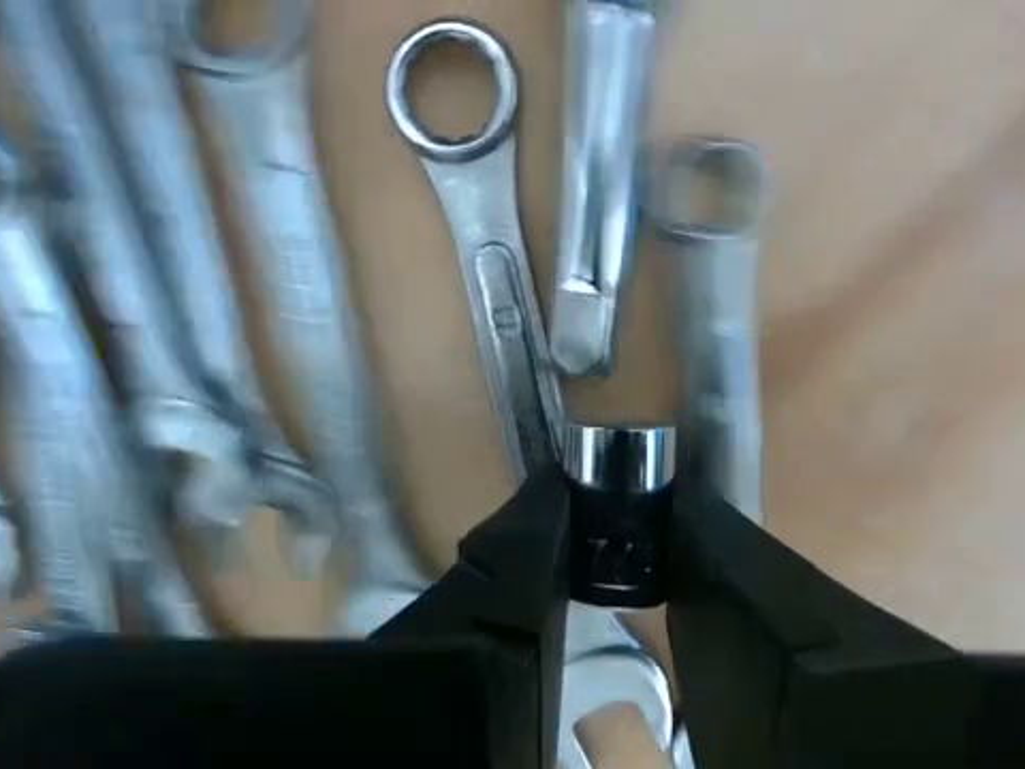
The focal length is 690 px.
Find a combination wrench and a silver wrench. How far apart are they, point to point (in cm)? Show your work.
Combination wrench: pixel (95, 532), depth ~ 11.3 cm
Silver wrench: pixel (616, 73), depth ~ 9.8 cm
Difference in the image plane ~ 10.8 cm
Depth difference = 11.3 - 9.8 = 1.5 cm
Straight-line distance = sqrt(difference in the image plane**2 + depth difference**2) = sqrt(10.8**2 + 1.5**2) = 10.9 cm
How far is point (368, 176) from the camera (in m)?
0.108
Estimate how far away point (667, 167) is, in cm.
10.5
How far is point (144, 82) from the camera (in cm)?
10.1
